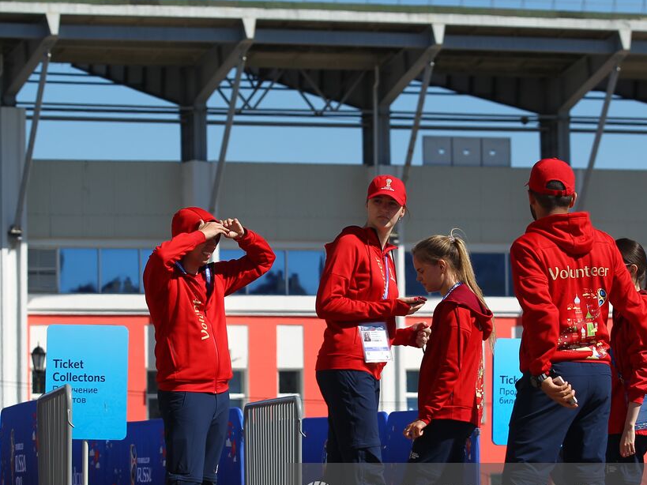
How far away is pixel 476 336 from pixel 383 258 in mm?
597

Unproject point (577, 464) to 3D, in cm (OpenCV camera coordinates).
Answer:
(112, 99, 718)

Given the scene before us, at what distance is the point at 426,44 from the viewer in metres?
40.8

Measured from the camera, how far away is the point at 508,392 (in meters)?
13.3

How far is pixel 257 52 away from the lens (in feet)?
136

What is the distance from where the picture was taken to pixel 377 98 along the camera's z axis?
4312 cm

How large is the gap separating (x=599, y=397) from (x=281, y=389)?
3549 centimetres

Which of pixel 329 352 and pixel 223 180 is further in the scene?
pixel 223 180

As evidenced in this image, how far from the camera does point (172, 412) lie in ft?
25.9

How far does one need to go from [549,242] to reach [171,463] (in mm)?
2168

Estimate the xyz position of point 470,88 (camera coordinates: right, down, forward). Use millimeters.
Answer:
(4095, -4283, 45311)

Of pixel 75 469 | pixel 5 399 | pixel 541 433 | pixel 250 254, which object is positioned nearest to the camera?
pixel 541 433

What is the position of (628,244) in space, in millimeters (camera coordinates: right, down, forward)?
(1557, 10, 8305)

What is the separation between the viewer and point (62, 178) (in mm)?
41701

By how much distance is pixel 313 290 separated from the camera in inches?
1694

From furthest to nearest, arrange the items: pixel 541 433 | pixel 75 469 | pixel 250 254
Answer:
1. pixel 75 469
2. pixel 250 254
3. pixel 541 433

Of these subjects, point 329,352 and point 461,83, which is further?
point 461,83

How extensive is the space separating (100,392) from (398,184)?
5437 mm

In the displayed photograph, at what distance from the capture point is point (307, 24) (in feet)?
132

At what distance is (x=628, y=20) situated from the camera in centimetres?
4176

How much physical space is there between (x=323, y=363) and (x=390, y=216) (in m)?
0.79

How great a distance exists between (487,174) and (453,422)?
1457 inches
